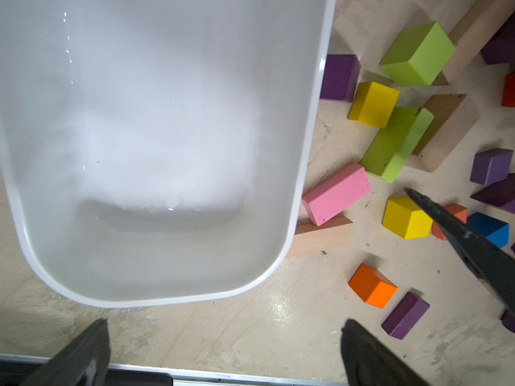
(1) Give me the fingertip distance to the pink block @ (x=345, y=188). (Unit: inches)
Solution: 6.9 in.
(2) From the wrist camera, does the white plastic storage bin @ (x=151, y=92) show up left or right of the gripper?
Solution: Left.
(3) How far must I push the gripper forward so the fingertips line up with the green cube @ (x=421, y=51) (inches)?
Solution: 5.5 in.
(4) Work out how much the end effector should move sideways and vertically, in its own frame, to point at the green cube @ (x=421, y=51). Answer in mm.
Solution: 145 mm to the right; 97 mm up.
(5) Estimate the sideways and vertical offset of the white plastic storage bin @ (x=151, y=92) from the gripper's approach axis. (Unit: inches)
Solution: 2.1 in to the left; 2.8 in up.
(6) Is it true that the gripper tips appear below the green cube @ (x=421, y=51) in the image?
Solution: Yes.
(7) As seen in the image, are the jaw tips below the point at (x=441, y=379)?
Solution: No.
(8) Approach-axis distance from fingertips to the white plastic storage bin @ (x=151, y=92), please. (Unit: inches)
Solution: 4.8 in.
